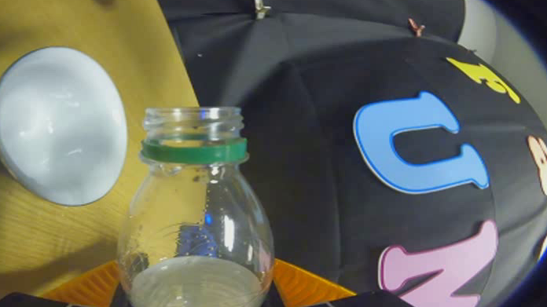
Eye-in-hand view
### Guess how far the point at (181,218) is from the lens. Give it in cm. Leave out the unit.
7.5

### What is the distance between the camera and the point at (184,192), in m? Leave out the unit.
0.077

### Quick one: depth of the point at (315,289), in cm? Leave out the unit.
9.3

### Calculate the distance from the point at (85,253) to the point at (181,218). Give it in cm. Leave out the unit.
10.9

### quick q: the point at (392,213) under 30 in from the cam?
Yes

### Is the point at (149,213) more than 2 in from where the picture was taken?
Yes

